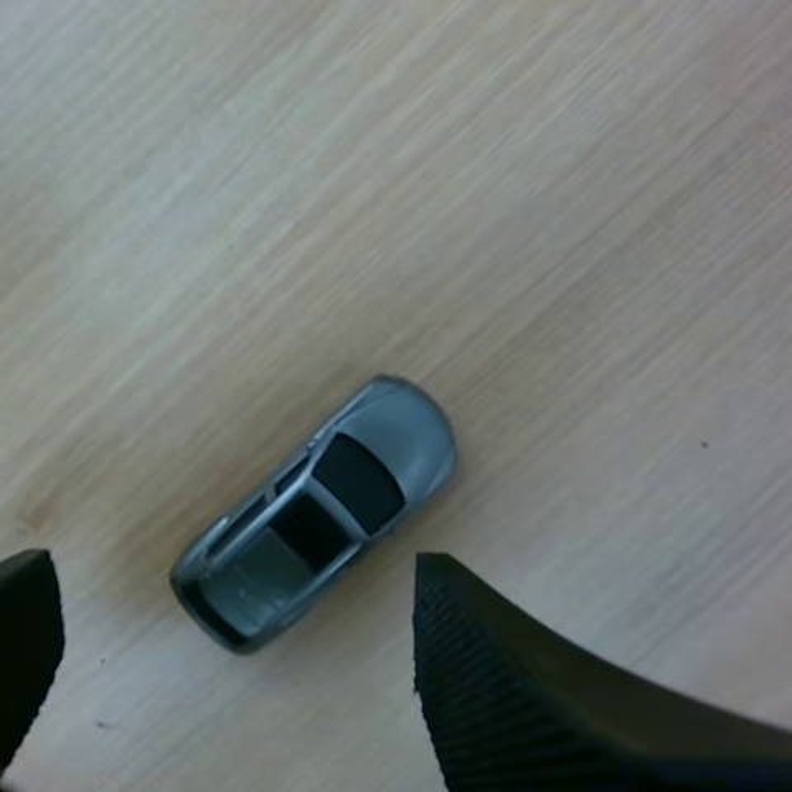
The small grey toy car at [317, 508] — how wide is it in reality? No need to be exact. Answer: 0.02 m
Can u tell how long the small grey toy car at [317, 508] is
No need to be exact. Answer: 0.06 m
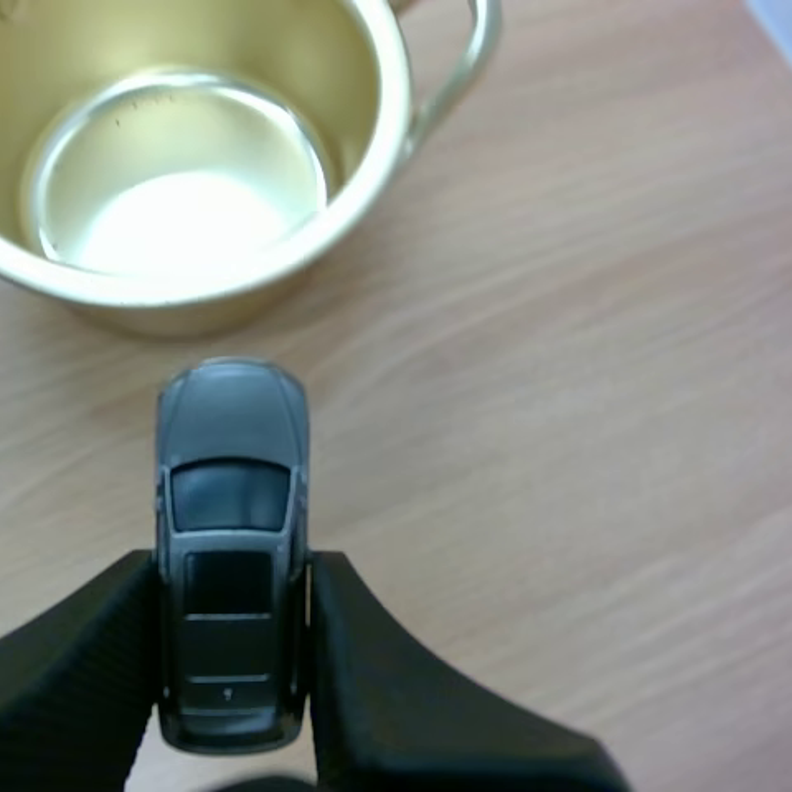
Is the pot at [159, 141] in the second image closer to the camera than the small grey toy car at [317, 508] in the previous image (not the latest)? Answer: no
